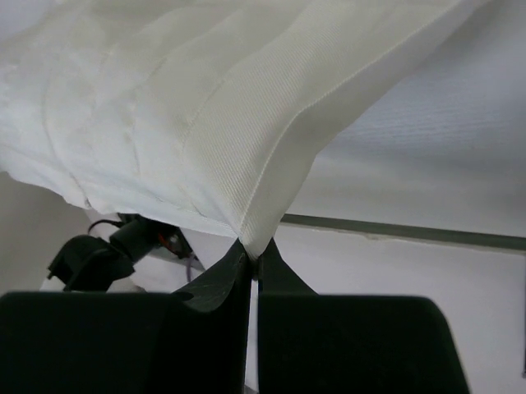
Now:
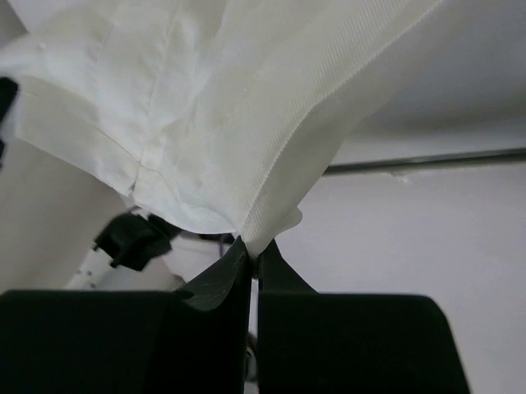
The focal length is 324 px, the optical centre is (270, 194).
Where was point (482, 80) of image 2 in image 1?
[458, 169]
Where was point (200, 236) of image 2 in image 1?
[167, 259]
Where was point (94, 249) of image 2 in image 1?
[49, 277]
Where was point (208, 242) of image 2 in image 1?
[176, 264]
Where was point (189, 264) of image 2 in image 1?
[155, 282]
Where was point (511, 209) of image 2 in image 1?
[477, 285]
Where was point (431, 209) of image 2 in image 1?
[402, 273]
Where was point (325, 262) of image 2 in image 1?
hidden
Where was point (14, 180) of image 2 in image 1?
out of view
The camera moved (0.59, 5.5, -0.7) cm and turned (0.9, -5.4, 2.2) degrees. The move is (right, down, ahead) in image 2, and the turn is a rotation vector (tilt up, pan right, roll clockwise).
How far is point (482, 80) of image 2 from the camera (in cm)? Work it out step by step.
In image 1: (458, 169)
Lens distortion: small
Corrected for the turn = (458, 169) rotated by (-0.9, 5.4, -2.2) degrees = (500, 164)
Parallax in y = 164 − 80 = 84 px
Pixels from centre = 164 − 194 = -30 px
Depth = (focal length × move down − pixels from centre × move ahead) ÷ parallax = (324 × 5.5 − (-30) × (-0.7)) ÷ 84 = (1782 − 21) ÷ 84 = 1761 ÷ 84 = 21.0 cm
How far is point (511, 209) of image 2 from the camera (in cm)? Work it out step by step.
In image 1: (477, 285)
Lens distortion: small
Corrected for the turn = (477, 285) rotated by (-0.9, 5.4, -2.2) degrees = (528, 288)
Parallax in y = 288 − 209 = 79 px
Pixels from centre = 288 − 194 = 94 px
Depth = (focal length × move down − pixels from centre × move ahead) ÷ parallax = (324 × 5.5 − 94 × (-0.7)) ÷ 79 = (1782 − (-65.8)) ÷ 79 = 1847.8 ÷ 79 = 23.4 cm
